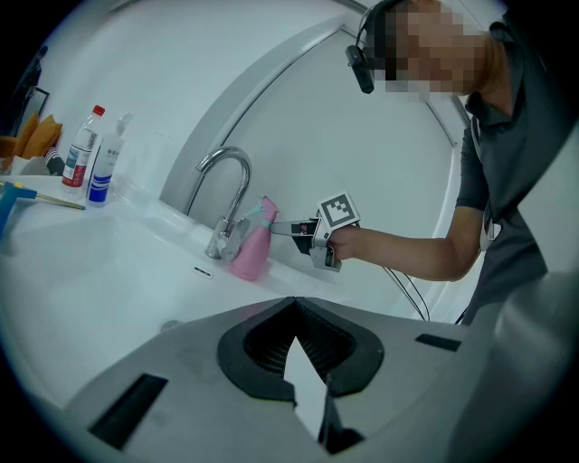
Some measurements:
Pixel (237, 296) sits 12 inches from the camera.
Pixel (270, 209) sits 13 inches from the camera.
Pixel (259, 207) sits 13 inches from the camera.
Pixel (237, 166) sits 21 inches from the camera.
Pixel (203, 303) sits 11 inches from the camera.
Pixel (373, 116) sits 23 inches from the camera.
